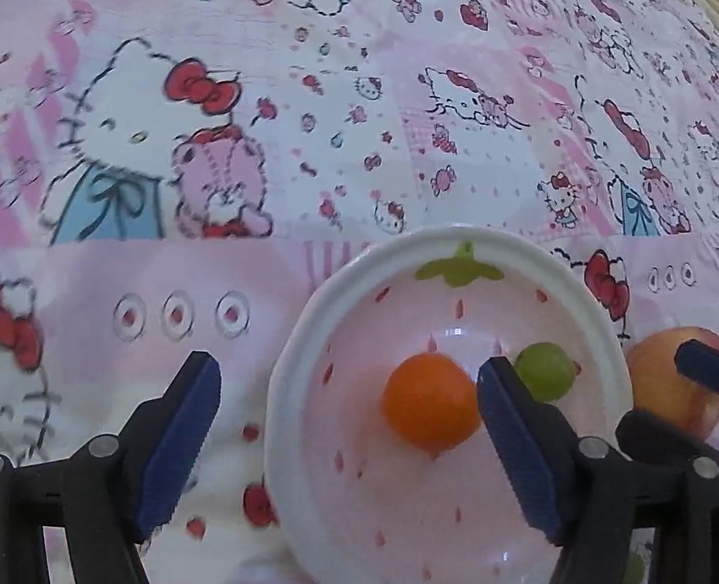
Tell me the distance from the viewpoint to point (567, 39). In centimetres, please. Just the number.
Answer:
30.0
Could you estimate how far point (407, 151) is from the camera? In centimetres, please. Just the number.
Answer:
21.8
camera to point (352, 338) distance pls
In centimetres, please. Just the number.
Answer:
18.8
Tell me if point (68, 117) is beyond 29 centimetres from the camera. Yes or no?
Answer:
no
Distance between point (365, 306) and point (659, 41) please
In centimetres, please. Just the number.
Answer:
54.3
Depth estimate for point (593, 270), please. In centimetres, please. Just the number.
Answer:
23.3
